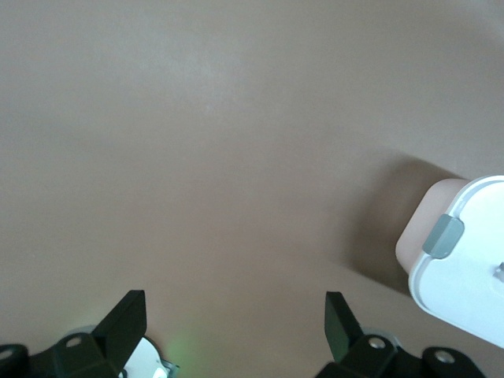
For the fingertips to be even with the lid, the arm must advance twenty-nine centimetres.
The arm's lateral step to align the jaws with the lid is thirty-two centimetres right.
